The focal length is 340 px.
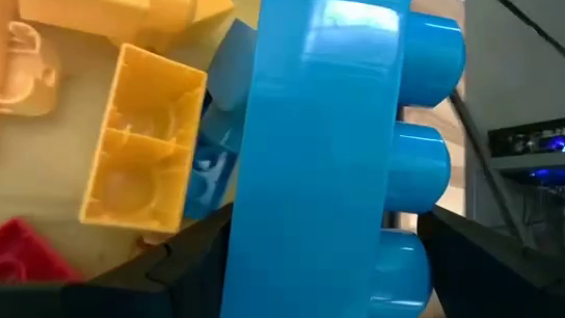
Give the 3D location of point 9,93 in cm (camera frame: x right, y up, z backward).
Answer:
(-10.6, 2.6, -13.6)

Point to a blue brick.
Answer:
[321,148]

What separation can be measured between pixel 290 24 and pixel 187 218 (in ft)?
0.370

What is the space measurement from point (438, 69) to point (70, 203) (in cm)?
16.6

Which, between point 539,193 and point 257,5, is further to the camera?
point 539,193

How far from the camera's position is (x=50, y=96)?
0.146 metres

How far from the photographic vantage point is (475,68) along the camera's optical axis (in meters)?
2.027

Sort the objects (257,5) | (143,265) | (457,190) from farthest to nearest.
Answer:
1. (457,190)
2. (257,5)
3. (143,265)

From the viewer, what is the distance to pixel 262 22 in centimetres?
7.9

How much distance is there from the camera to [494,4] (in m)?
2.275

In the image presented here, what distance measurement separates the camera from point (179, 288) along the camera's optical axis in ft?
0.205

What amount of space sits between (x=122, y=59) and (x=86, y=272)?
0.339ft

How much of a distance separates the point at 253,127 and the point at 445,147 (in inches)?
1.99

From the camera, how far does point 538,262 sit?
64 millimetres

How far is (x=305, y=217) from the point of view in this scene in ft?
0.262

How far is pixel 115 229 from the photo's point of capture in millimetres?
171

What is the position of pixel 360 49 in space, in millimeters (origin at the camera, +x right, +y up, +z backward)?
(19, 26, -80)

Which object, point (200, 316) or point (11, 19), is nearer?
point (200, 316)
